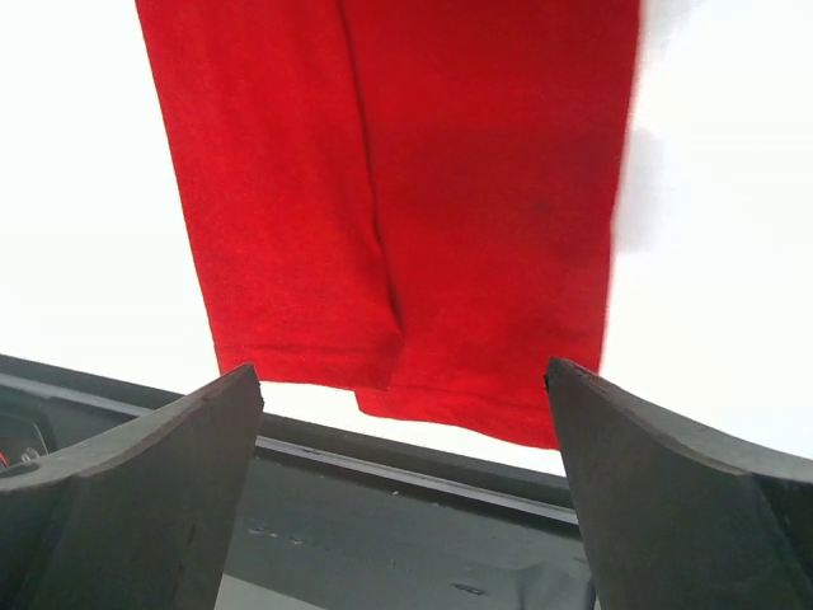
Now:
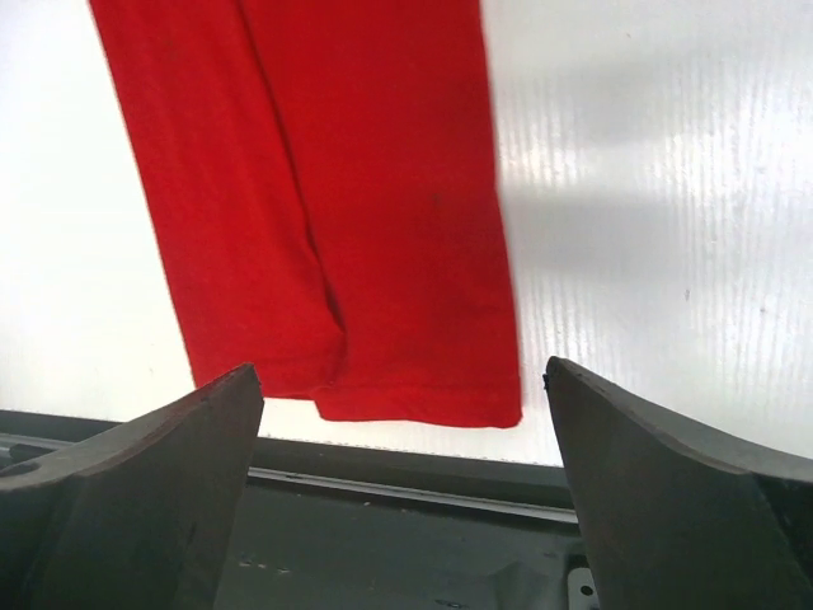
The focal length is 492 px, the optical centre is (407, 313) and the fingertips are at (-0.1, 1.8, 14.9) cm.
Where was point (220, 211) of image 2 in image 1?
[265, 177]
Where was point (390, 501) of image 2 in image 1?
[419, 492]
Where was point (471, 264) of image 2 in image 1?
[567, 285]
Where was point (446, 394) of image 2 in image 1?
[512, 411]
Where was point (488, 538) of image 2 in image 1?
[518, 537]
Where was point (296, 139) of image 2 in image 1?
[377, 110]
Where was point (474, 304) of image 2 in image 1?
[561, 325]
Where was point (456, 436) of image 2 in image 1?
[513, 450]
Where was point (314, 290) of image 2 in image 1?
[374, 284]
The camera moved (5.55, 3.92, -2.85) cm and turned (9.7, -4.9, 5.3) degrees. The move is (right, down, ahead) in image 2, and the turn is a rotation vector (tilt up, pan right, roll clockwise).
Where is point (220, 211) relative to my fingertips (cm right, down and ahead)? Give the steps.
Match in image 1: (265, 177)
Lens distortion: small
With the camera's turn undone = (265, 177) rotated by (-9.7, 4.9, -5.3) degrees = (305, 276)
Disparity in x = 305 - 220 = 85 px
Pixels from centre = 305 - 407 = -102 px
Depth = (focal length × move right - pixels from centre × move ahead) / disparity = (492 × 5.55 - (-102) × (-2.85)) / 85 = (2730.6 - 290.7) / 85 = 2439.9 / 85 = 28.7 cm
Right of the camera = (x - centre x) × depth / focal length = (220 - 407) × 28.7 / 492 = -10.9 cm
Down from the camera = (y - centre y) × depth / focal length = (211 - 313) × 28.7 / 492 = -6.0 cm
Offset = (right, down, depth) - fingertips = (-10.9, -6.0, 28.7) - (-0.1, 1.8, 14.9) = (-10.8, -7.8, 13.8) cm
Would the fingertips close on that exact spot? no
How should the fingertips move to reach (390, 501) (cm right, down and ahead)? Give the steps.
Match in image 1: (419, 492)
Lens distortion: small
With the camera's turn undone = (419, 492) rotated by (-9.7, 4.9, -5.3) degrees = (486, 591)
Disparity in x = 486 - 390 = 96 px
Pixels from centre = 486 - 407 = 79 px
Depth = (focal length × move right - pixels from centre × move ahead) / disparity = (492 × 5.55 - 79 × (-2.85)) / 96 = (2730.6 - (-225.15)) / 96 = 2955.75 / 96 = 30.8 cm
Right of the camera = (x - centre x) × depth / focal length = (390 - 407) × 30.8 / 492 = -1.1 cm
Down from the camera = (y - centre y) × depth / focal length = (501 - 313) × 30.8 / 492 = 11.8 cm
Offset = (right, down, depth) - fingertips = (-1.1, 11.8, 30.8) - (-0.1, 1.8, 14.9) = (-1.0, 10.0, 15.9) cm
Would the fingertips close on that exact spot? no
